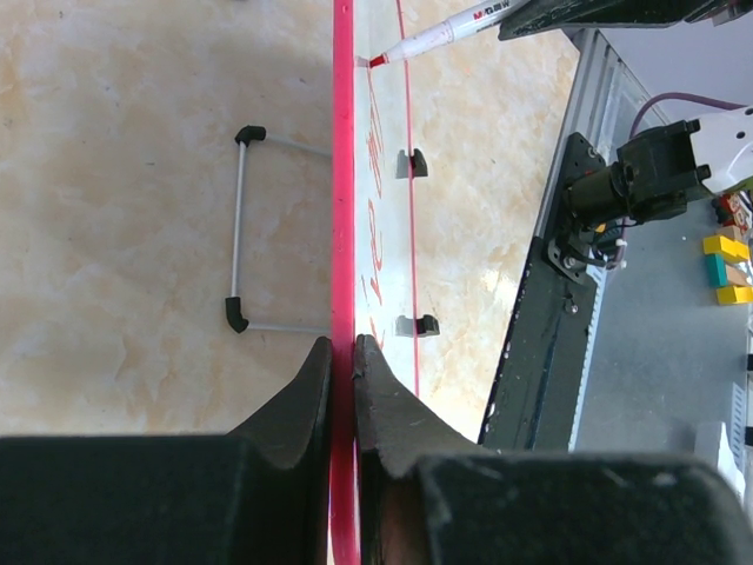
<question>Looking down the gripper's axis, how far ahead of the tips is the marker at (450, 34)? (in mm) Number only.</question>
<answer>130</answer>
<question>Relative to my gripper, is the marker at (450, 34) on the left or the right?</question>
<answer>right</answer>
